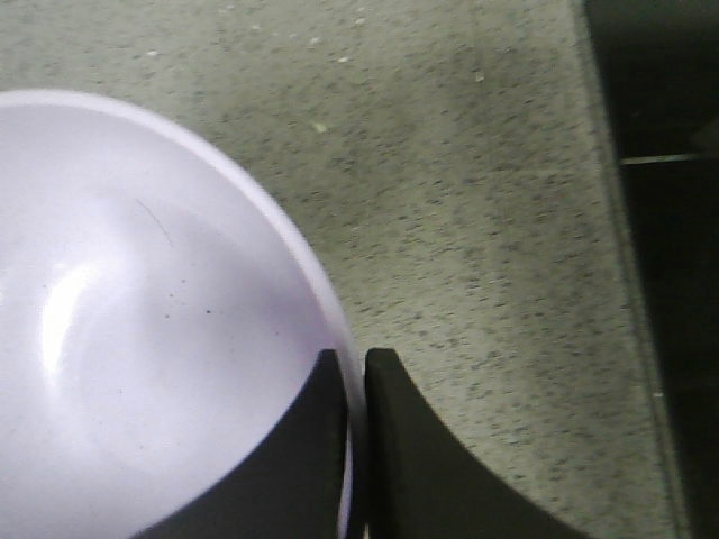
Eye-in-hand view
Estimate depth: the spot at pixel <205, 514>.
a: 4 cm
b: 6 cm
b: 6 cm
I need to know if the spot at pixel <30, 200> is closer than 29 cm to the camera.
a: No
b: Yes
b: Yes
Range to the spot at pixel <470, 508>?
a: 6 cm
b: 9 cm
c: 4 cm
a: 6 cm
How far into the scene is the spot at pixel <635, 245>, counting from the camera?
a: 81 cm
b: 27 cm
c: 39 cm
d: 56 cm
b: 27 cm
So how far away from us is the spot at pixel <70, 414> in this picture?
a: 22 cm
b: 10 cm
c: 32 cm
d: 15 cm
d: 15 cm
If I'm looking through this camera, how far away is the spot at pixel <206, 173>?
a: 5 cm
b: 8 cm
c: 13 cm
c: 13 cm
How far back from the lens is the spot at pixel <255, 261>?
a: 8 cm
b: 4 cm
c: 24 cm
d: 14 cm
d: 14 cm
